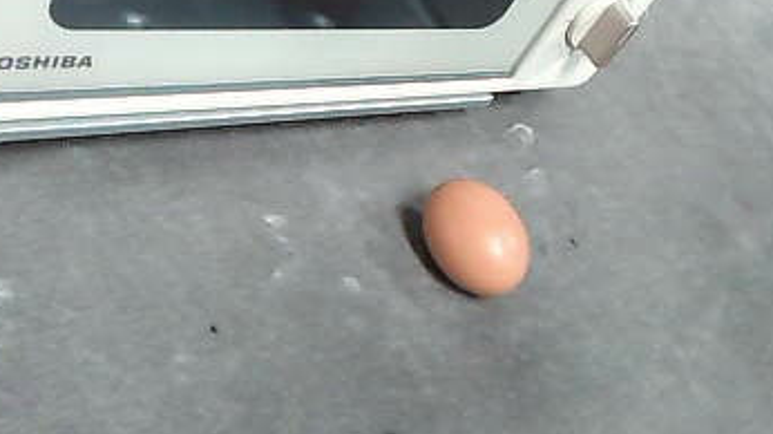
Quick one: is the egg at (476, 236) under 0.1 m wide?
yes
